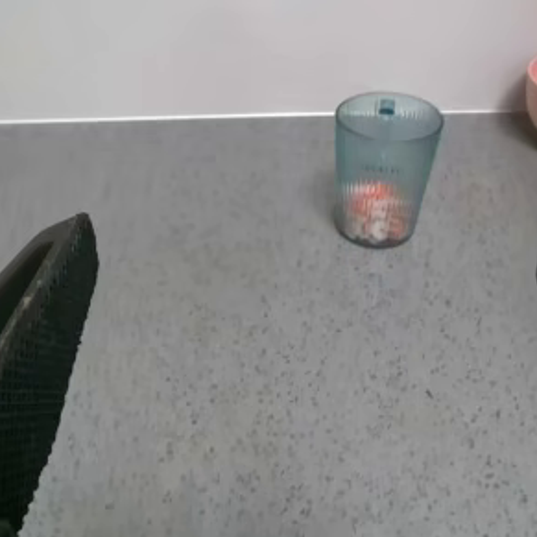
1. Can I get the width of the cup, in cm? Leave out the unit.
7.5
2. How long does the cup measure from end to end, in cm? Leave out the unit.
12.9
